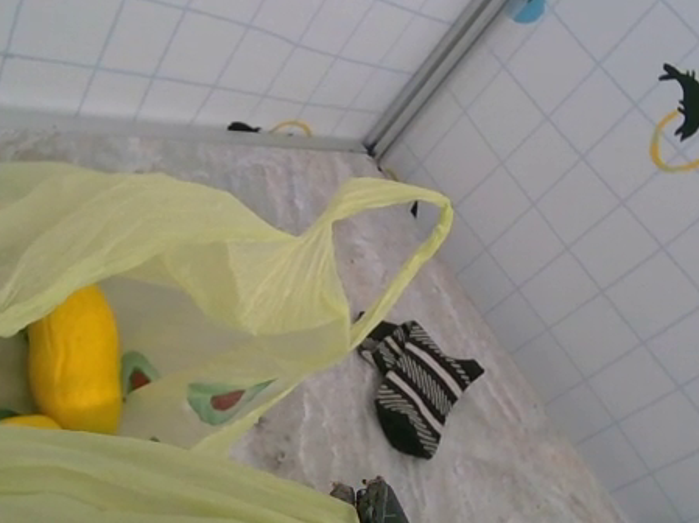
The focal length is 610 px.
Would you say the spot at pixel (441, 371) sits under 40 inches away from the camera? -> yes
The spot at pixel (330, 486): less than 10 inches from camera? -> no
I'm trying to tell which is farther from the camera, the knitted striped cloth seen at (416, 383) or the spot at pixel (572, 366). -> spot at pixel (572, 366)
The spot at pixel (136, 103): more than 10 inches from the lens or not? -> yes
